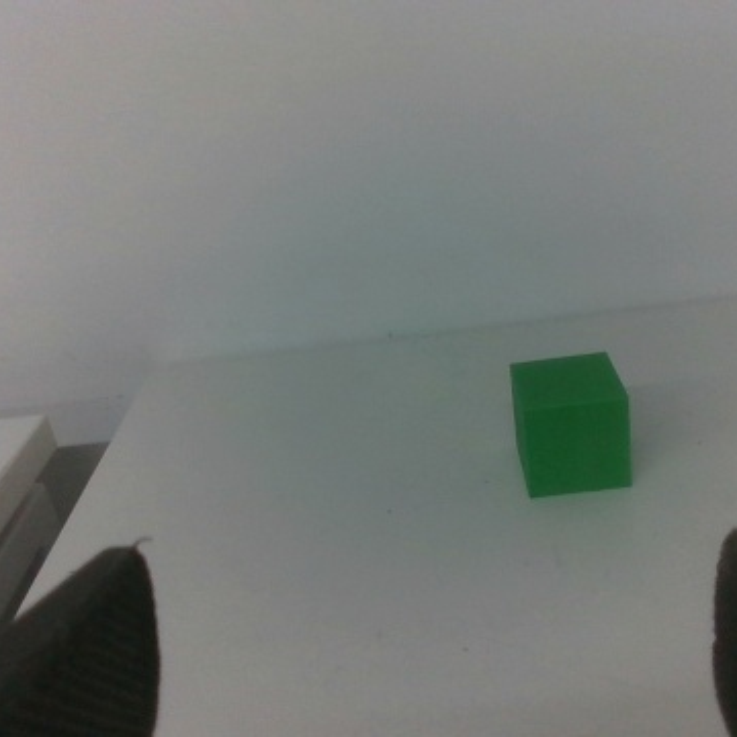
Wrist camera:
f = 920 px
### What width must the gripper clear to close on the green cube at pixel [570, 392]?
Approximately 52 mm.

